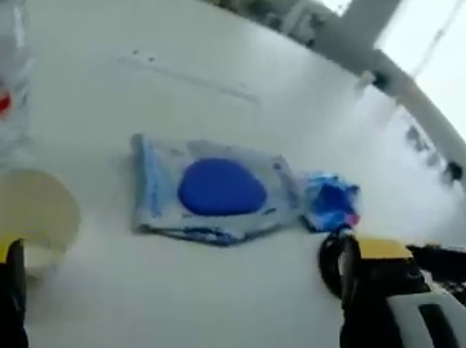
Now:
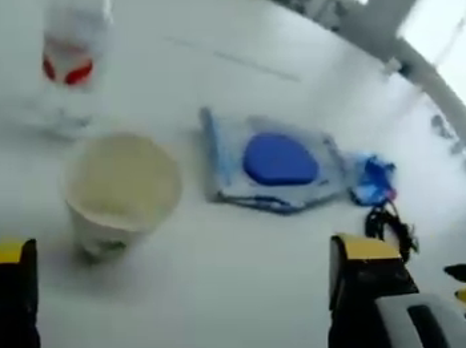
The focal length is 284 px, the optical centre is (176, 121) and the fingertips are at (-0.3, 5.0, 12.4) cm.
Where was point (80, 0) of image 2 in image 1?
out of view
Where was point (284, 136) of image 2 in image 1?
[228, 161]
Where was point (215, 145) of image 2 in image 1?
[144, 174]
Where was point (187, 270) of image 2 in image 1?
[107, 302]
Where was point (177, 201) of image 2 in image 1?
[75, 238]
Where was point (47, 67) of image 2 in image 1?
out of view
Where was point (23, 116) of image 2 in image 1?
out of view
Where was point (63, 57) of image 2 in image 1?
out of view
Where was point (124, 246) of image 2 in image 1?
[38, 279]
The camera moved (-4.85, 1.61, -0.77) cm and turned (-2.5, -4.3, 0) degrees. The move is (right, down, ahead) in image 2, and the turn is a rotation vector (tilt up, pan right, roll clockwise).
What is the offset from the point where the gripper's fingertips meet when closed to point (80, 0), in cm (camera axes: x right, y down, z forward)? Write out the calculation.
Match in image 1: out of view, so can't triangulate
Depth: about 17.5 cm
Right of the camera: about -6.6 cm
Down from the camera: about -8.3 cm
From the fingertips = (right, down, depth) - fingertips = (-6.6, -8.3, 17.5) - (-0.3, 5.0, 12.4) = (-6.3, -13.3, 5.1) cm
Between the fingers? no
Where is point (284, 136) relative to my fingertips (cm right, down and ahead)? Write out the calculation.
Match in image 1: (228, 161)
Lens distortion: too large to triangulate
Depth: about 34.8 cm
Right of the camera: about 13.9 cm
Down from the camera: about 1.9 cm
From the fingertips = (right, down, depth) - fingertips = (13.9, 1.9, 34.8) - (-0.3, 5.0, 12.4) = (14.2, -3.1, 22.4) cm
Between the fingers? no
